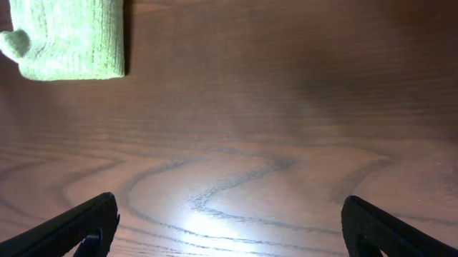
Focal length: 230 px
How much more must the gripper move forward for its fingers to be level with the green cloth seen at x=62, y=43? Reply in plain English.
About 8.1 in along the axis.

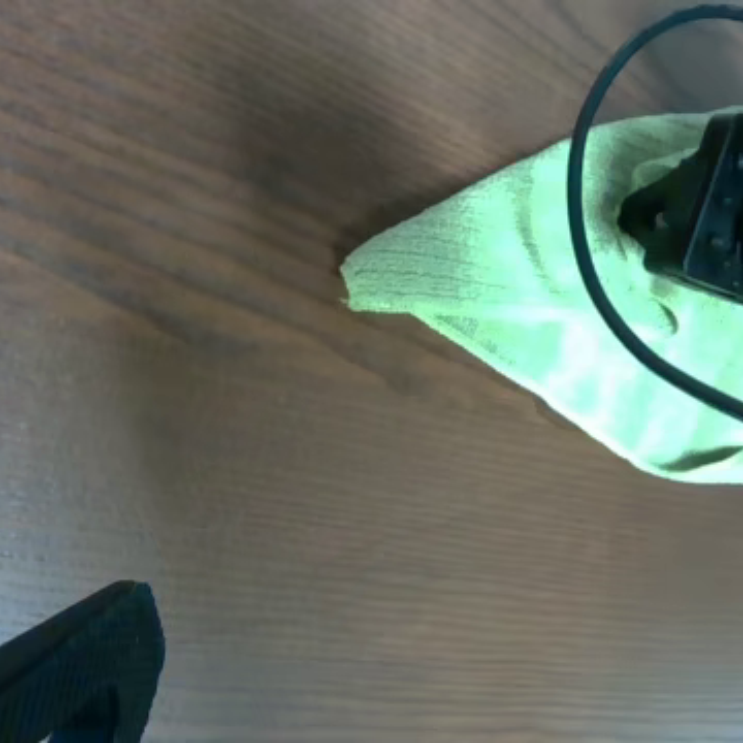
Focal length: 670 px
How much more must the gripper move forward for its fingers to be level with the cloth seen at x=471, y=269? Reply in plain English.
About 8.5 in along the axis.

